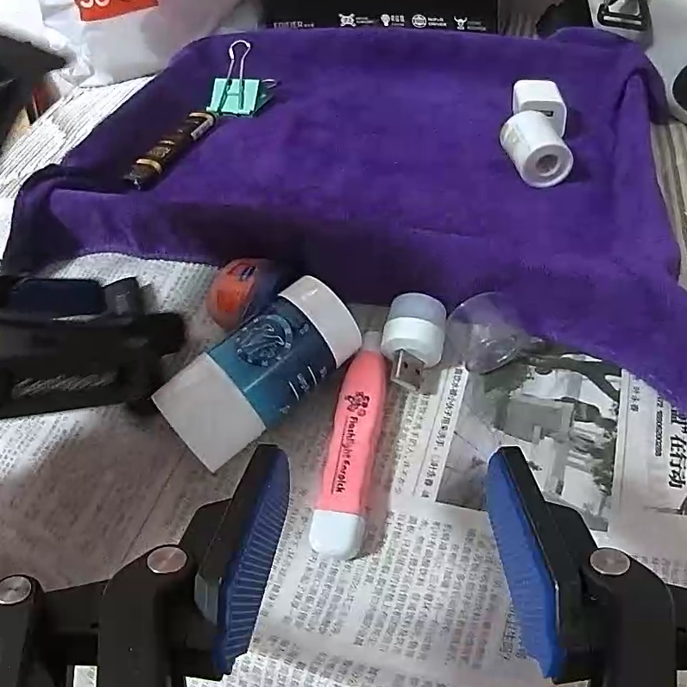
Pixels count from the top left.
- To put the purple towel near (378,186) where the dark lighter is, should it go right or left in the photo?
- Left
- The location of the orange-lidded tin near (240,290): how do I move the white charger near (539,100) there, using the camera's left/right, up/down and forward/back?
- Left: 146 millimetres, down: 110 millimetres, back: 52 millimetres
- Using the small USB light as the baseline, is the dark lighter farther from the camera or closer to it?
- Farther
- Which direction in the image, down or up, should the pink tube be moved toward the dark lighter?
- Up
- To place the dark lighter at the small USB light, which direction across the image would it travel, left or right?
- Right
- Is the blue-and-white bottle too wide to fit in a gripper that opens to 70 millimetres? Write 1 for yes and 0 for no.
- 0
